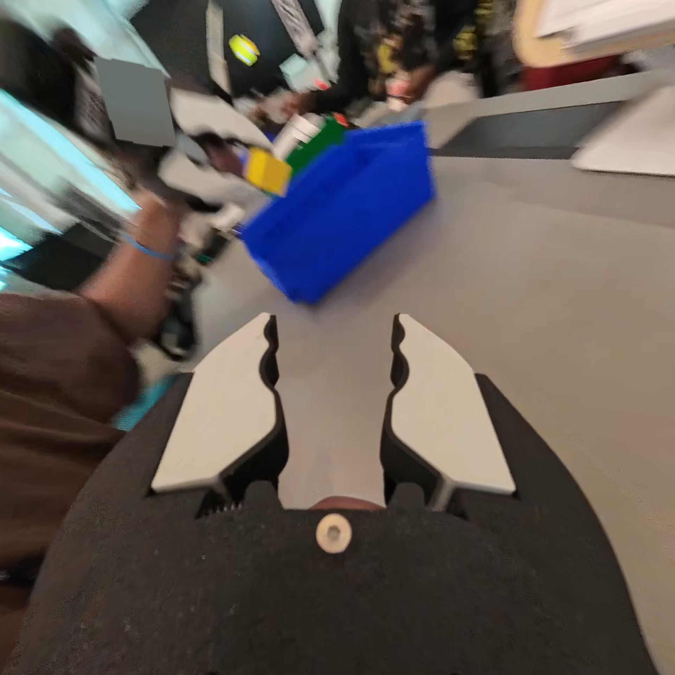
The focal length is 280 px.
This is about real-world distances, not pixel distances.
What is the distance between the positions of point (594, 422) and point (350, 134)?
0.557m

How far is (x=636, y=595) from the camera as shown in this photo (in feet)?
0.453

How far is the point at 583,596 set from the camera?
0.150ft

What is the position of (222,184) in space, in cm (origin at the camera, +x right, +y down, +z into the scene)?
(-9.7, -12.9, 23.9)

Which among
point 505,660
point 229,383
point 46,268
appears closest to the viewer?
point 505,660

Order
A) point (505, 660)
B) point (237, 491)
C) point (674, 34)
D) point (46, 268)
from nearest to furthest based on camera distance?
1. point (505, 660)
2. point (237, 491)
3. point (674, 34)
4. point (46, 268)

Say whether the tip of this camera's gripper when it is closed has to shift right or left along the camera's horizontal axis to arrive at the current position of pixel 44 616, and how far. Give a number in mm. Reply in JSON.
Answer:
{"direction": "left", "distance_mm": 44}

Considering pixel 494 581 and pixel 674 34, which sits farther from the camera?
pixel 674 34

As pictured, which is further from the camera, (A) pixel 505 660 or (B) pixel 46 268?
(B) pixel 46 268

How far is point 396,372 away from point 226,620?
3.16 inches

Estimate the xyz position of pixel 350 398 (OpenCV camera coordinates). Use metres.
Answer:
(0.014, 0.064, 0.297)

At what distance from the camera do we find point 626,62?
741mm

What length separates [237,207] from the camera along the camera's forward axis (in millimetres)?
1237

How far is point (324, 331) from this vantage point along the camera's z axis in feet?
1.267

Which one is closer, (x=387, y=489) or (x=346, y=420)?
(x=387, y=489)

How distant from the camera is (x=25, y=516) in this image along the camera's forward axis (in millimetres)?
277

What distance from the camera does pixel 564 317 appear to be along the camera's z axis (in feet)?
0.773

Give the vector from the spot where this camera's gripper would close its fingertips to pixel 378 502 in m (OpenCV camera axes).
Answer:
(0.033, 0.140, 0.080)

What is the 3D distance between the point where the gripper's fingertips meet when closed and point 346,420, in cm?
16.9

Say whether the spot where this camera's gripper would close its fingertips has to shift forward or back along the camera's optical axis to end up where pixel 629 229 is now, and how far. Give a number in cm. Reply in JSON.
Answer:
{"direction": "forward", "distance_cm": 11.0}

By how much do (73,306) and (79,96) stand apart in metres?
0.263

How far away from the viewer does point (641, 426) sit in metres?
0.173

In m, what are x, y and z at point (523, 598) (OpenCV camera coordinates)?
(0.028, 0.039, 0.042)

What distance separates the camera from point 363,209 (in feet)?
1.282

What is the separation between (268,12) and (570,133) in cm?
392.7

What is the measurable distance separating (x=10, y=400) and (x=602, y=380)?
0.542 meters

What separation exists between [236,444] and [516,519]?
0.201 ft
